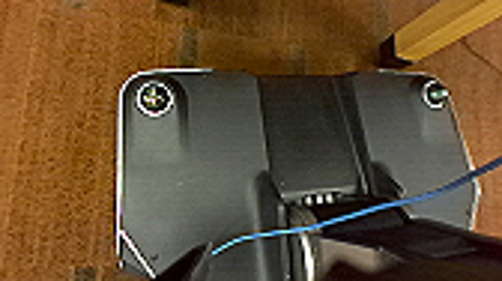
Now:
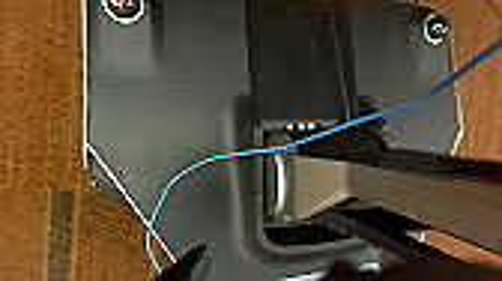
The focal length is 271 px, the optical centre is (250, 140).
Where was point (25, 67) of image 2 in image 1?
[57, 149]
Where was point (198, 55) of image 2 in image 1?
[220, 138]
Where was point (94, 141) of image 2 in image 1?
[127, 227]
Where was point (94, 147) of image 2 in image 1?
[127, 234]
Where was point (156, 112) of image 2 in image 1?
[184, 194]
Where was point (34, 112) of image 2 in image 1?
[63, 189]
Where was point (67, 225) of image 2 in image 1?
out of view
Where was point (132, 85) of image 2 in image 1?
[162, 170]
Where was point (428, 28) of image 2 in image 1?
[428, 94]
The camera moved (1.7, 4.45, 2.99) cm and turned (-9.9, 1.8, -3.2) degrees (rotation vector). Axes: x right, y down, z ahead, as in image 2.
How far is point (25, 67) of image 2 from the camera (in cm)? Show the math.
Match in image 1: (57, 149)
Lens distortion: small
With the camera's turn undone = (57, 149) rotated by (9.9, -1.8, 3.2) degrees = (42, 90)
Shift in y = 90 - 67 = 23 px
Pixels from centre = 90 - 140 = -50 px
Depth = (focal length × move down - pixels from centre × move ahead) / shift = (271 × 4.45 - (-50) × 2.99) / 23 = (1205.95 - (-149.5)) / 23 = 1355.45 / 23 = 58.9 cm
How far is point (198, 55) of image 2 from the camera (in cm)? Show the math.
Match in image 1: (220, 138)
Lens distortion: small
With the camera's turn undone = (220, 138) rotated by (9.9, -1.8, 3.2) degrees = (212, 89)
Shift in y = 89 - 55 = 34 px
Pixels from centre = 89 - 140 = -51 px
Depth = (focal length × move down - pixels from centre × move ahead) / shift = (271 × 4.45 - (-51) × 2.99) / 34 = (1205.95 - (-152.49)) / 34 = 1358.44 / 34 = 40.0 cm
